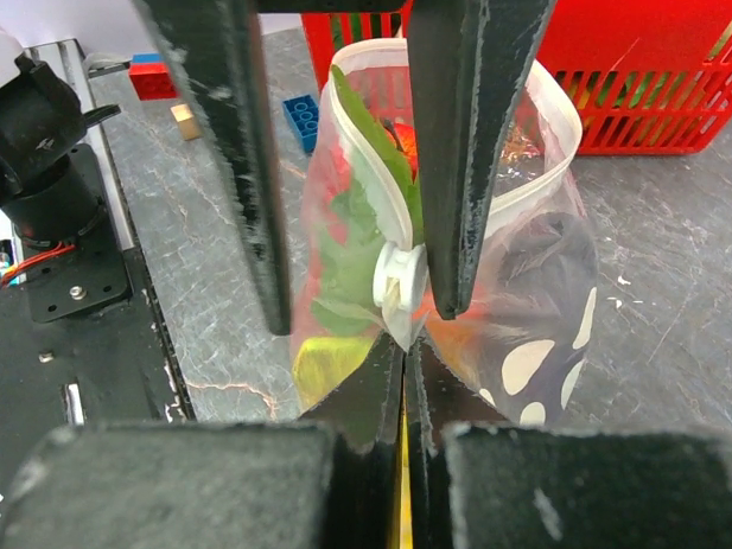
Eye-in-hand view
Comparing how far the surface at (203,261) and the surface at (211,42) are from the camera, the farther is the surface at (203,261).
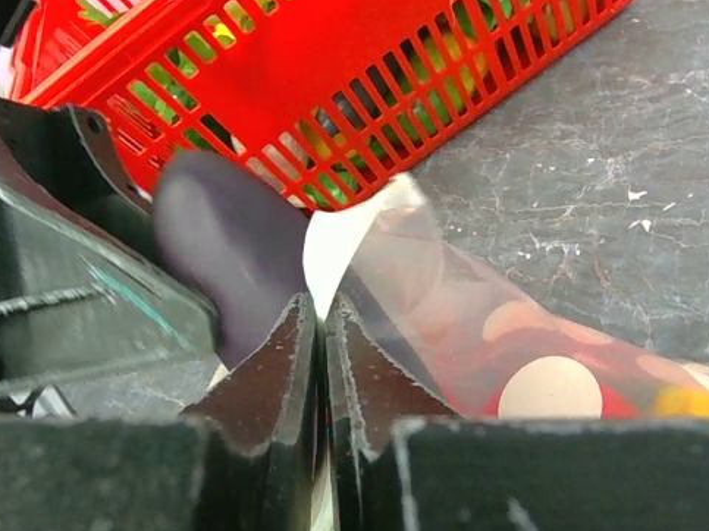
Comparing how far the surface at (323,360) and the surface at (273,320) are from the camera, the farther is the surface at (273,320).
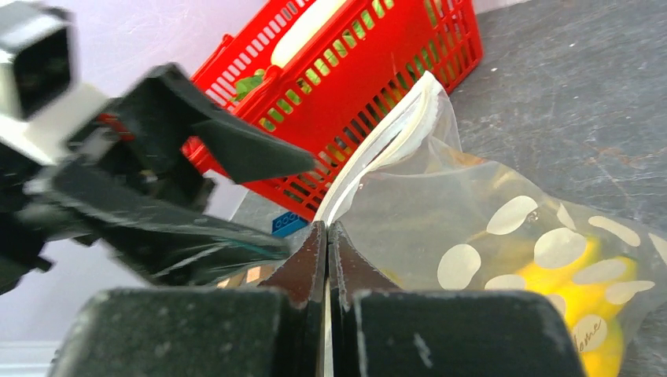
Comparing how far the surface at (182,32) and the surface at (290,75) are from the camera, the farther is the surface at (182,32).
